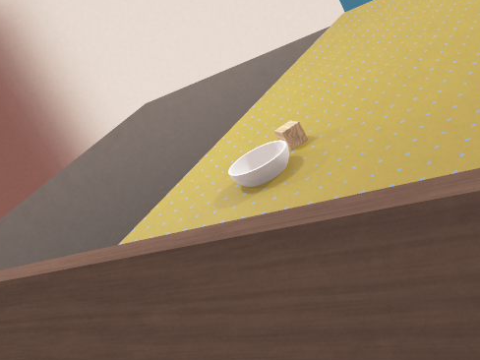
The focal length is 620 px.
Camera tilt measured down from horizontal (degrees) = 18
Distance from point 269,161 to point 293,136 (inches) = 4
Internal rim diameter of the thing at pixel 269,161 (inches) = 3
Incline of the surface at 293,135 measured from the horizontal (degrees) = 90
